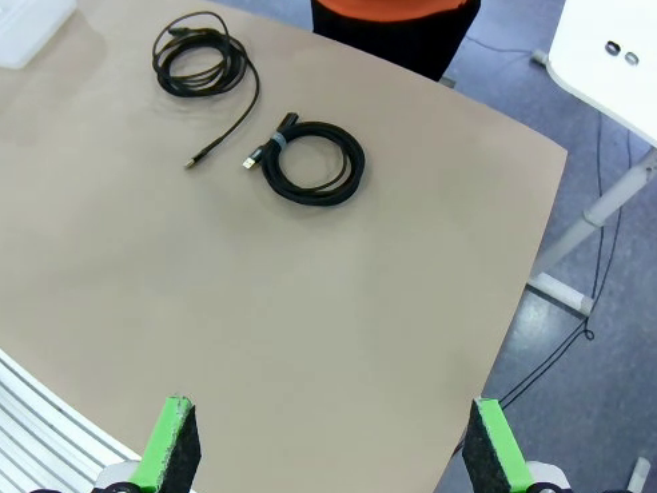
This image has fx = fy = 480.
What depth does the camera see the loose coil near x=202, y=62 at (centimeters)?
The loose coil near x=202, y=62 sits 65.7 centimeters from the camera.

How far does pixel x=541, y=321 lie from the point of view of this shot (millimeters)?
Pixel x=541, y=321 is at a depth of 1427 millimeters.

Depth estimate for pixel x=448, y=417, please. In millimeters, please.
The z-distance from the camera to pixel x=448, y=417 is 483 millimeters.

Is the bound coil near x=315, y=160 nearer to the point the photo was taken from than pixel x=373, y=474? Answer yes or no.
no

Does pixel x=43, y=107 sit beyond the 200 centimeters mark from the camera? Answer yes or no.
no

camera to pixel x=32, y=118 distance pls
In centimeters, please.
In this image, the depth of pixel x=32, y=118 is roughly 62.4 centimeters.

